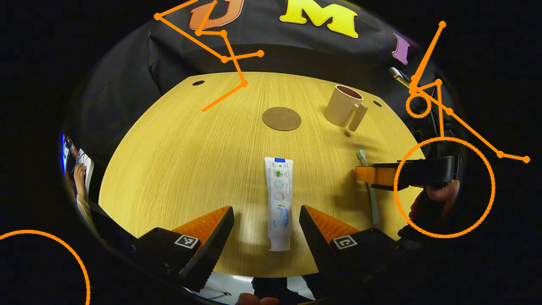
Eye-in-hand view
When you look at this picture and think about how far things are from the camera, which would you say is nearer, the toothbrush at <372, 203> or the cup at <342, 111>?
the toothbrush
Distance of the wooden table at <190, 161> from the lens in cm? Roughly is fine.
22 cm, roughly.
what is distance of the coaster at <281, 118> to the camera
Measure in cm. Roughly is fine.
Approximately 30 cm.
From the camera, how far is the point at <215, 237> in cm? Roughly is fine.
Maybe 8 cm.
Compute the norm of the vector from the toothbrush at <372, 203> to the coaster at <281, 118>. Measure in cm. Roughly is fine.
28 cm or so.
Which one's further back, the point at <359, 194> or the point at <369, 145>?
The point at <369, 145> is more distant.
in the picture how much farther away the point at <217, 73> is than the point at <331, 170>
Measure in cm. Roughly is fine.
I'd say 23 cm.
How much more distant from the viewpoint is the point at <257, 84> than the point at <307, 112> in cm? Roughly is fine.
Close to 8 cm.
